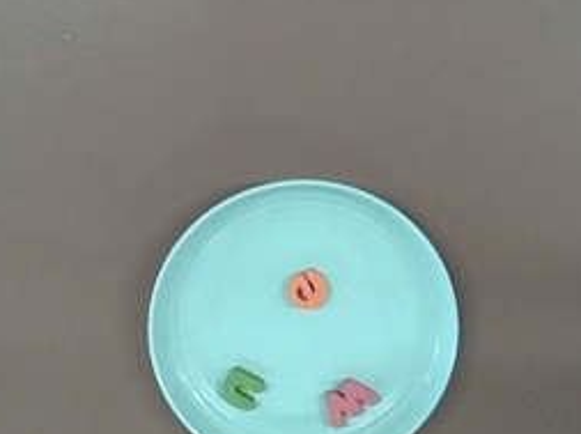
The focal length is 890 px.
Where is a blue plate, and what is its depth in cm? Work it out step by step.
Location: (223, 315)
Edges: (150, 329), (458, 329)
Size in pixels = 458 − 150 = 308 px
Real size ≈ 19.8 cm
Distance = focal length × real size / size in pixels = 890 × 19.8 / 308 = 57.2 cm
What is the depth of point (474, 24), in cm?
55.8
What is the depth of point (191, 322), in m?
0.587
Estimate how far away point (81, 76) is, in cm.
56.9
